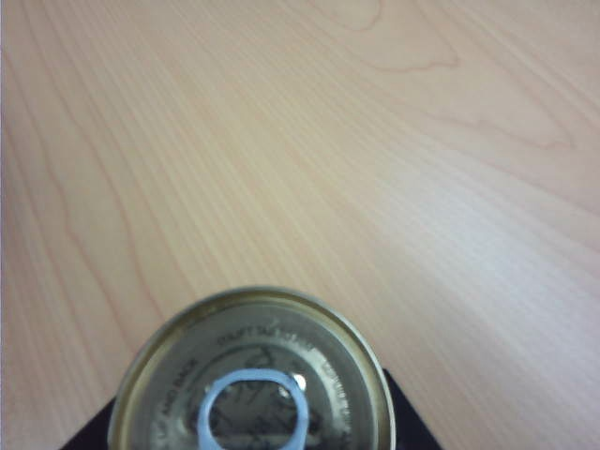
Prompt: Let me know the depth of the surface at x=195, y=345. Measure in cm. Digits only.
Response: 9.1

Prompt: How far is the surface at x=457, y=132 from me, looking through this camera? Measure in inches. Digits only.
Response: 8.5

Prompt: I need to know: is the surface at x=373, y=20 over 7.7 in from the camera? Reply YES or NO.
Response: YES.

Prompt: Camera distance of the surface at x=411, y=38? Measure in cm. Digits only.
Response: 25.3

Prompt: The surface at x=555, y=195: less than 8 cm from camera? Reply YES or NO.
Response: NO.

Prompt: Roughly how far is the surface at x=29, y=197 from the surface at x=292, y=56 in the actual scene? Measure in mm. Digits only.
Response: 165

